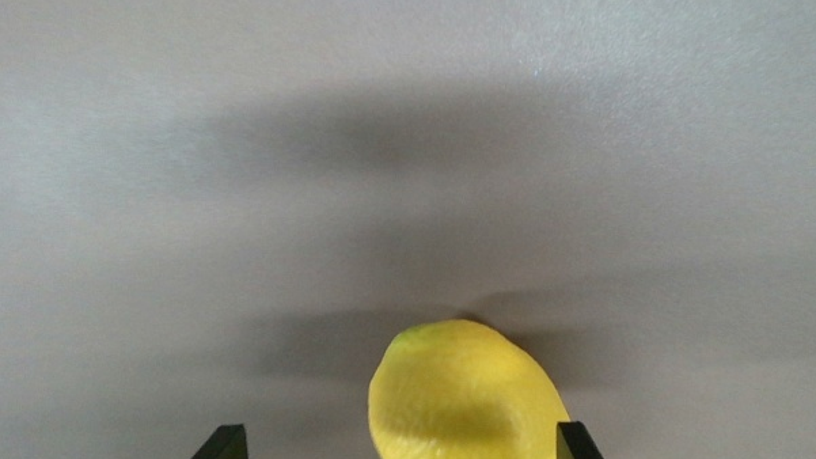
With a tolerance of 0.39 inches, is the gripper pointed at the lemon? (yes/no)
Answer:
No
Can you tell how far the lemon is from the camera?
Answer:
About 6.7 inches
